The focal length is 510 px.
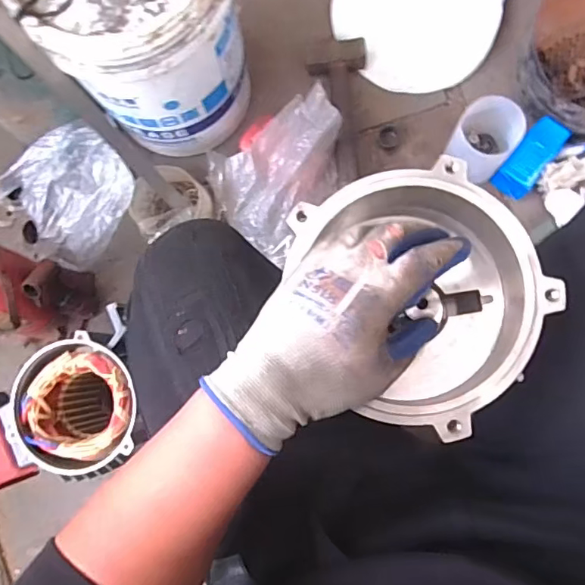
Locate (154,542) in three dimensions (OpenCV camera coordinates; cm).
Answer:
(-8.1, 14.7, 29.4)

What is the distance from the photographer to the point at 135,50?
59.9cm

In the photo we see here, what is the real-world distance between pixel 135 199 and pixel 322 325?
2.002 feet

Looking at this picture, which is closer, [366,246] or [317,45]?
[366,246]

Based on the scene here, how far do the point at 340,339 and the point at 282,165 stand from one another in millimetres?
553

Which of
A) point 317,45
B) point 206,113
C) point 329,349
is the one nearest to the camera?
point 329,349

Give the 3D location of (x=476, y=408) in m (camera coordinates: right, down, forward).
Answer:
(0.139, 0.088, 0.376)

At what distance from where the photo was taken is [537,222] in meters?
0.814

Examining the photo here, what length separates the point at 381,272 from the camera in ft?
1.045

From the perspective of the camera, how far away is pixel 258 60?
2.989 ft

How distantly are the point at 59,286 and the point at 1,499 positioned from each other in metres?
0.369

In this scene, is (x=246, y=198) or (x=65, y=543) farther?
(x=246, y=198)

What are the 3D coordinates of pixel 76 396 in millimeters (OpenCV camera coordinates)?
(-291, 141, 687)

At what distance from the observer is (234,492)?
12.08 inches

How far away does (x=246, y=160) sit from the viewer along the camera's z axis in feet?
2.690

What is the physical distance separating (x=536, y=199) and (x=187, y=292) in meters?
0.627

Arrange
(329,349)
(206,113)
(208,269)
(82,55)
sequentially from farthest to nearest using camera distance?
(206,113), (82,55), (208,269), (329,349)

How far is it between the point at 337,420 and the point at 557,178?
23.77 inches

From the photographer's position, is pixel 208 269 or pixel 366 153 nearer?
pixel 208 269

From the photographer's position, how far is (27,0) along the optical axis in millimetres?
631

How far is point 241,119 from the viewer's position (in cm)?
88.9

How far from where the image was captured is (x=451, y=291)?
1.444 ft

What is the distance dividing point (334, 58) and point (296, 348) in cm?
72.4
